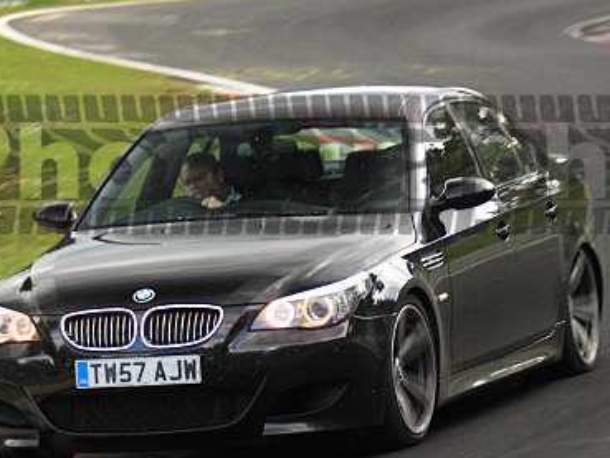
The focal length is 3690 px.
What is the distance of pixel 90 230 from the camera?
16515 millimetres

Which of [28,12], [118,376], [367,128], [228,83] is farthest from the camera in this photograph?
[28,12]

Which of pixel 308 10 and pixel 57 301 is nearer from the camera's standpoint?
pixel 57 301

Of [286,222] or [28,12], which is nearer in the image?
[286,222]

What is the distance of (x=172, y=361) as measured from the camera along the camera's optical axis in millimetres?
13964

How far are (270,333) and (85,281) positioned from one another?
101 centimetres

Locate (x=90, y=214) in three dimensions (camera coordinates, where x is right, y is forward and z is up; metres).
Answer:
(-0.98, 16.89, 0.07)

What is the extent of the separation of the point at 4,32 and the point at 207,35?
294cm

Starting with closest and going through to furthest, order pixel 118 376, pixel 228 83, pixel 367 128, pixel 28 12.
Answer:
pixel 118 376 → pixel 367 128 → pixel 228 83 → pixel 28 12

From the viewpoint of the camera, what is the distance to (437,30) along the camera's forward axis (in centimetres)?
5496

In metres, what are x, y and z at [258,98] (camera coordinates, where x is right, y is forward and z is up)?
(-0.22, 17.77, 0.63)

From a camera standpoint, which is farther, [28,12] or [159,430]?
[28,12]

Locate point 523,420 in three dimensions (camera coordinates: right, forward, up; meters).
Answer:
(0.93, 15.80, -0.82)

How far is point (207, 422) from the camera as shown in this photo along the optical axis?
46.1 feet

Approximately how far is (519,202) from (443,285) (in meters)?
1.91

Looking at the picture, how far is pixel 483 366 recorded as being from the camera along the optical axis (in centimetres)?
1621

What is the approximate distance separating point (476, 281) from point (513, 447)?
1683 millimetres

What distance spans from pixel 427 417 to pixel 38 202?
14.7 metres

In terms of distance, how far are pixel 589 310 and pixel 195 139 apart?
251 centimetres

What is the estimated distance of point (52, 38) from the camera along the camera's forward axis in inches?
2029

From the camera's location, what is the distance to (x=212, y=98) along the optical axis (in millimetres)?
36815

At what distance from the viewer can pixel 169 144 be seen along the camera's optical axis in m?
17.2

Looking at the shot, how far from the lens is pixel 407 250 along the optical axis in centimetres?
1514
